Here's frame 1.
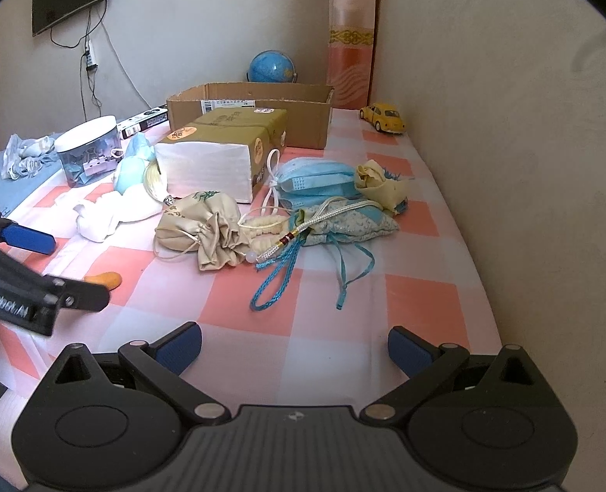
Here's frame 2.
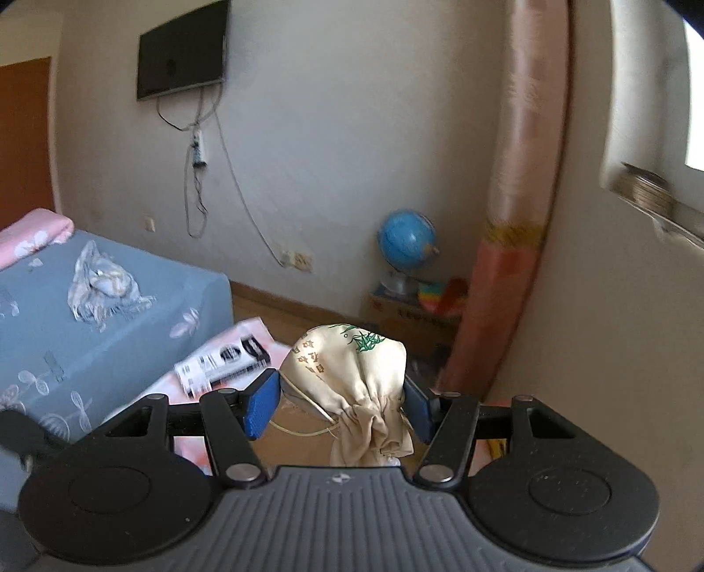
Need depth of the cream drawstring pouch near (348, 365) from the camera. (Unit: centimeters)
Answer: approximately 13.9 cm
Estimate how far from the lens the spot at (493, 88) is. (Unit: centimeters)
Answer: approximately 84.0 cm
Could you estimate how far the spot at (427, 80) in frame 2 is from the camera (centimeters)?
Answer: approximately 92.0 cm
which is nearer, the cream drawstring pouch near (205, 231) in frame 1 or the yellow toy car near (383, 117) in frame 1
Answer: the cream drawstring pouch
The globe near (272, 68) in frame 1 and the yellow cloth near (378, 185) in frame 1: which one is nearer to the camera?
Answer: the yellow cloth
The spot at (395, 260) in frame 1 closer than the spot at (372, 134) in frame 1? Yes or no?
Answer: yes
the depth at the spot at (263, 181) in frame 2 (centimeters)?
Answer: approximately 137.0 cm
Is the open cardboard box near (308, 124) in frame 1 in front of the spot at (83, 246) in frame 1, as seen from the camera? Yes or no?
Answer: no
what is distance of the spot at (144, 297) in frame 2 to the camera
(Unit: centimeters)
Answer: approximately 83.2 cm
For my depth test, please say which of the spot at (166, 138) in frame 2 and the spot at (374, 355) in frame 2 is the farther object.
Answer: the spot at (166, 138) in frame 2
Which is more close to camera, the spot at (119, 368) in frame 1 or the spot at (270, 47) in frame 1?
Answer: the spot at (119, 368) in frame 1
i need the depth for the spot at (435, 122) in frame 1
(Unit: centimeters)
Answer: approximately 33.3 cm
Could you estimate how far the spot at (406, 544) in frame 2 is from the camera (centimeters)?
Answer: approximately 3.6 cm
